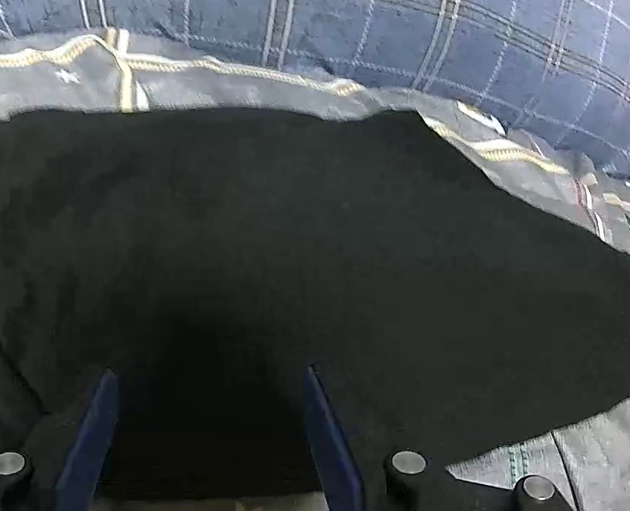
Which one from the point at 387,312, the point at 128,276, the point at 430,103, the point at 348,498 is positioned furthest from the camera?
the point at 430,103

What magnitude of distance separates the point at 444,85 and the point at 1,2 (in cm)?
36.4

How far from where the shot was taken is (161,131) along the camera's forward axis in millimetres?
208

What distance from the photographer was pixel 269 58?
32.4cm

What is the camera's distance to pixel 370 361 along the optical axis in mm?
194

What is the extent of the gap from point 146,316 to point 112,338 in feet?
0.052

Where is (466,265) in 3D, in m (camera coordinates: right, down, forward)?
(0.081, 0.005, 0.233)

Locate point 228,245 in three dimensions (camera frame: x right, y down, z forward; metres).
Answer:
(-0.036, -0.004, 0.192)

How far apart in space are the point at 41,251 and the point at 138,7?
206 mm

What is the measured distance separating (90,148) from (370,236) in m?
0.138

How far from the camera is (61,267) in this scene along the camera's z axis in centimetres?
15.9

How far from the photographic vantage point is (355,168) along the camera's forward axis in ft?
0.801

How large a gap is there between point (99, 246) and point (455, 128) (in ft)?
1.098

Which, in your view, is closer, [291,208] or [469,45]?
[291,208]

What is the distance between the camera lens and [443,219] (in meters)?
0.245

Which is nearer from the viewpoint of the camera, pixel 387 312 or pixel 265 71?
pixel 387 312

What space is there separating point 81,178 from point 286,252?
0.315 ft

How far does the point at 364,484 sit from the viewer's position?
7.5cm

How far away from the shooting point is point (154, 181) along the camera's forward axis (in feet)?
0.634

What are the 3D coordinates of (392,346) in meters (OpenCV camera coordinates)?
(0.035, 0.040, 0.201)

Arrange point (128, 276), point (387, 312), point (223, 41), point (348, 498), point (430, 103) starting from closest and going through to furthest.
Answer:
point (348, 498) → point (128, 276) → point (387, 312) → point (223, 41) → point (430, 103)

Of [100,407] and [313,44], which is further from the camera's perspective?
[313,44]

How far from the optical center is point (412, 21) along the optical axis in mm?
333
